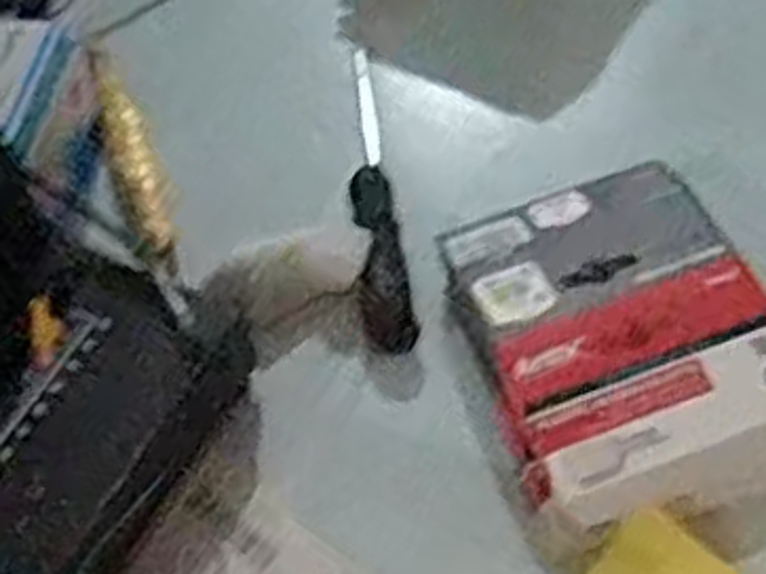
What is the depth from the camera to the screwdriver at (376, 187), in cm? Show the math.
Opposite edges: (350, 45), (403, 355)
Actual span across the view ≈ 13.7 cm
Span in pixels = √((403 − 350)² + (355 − 45)²) = 314 px
Focal length ≈ 1240 px
Depth = focal length × actual span ÷ span in pixels = 1240 × 13.7 ÷ 314 = 54.1 cm
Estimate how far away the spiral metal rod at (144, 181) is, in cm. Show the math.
Opposite edges: (94, 46), (185, 314)
Actual span across the view ≈ 12.8 cm
Span in pixels = √((185 − 94)² + (314 − 46)²) = 283 px
Depth = focal length × actual span ÷ span in pixels = 1240 × 12.8 ÷ 283 = 56.1 cm
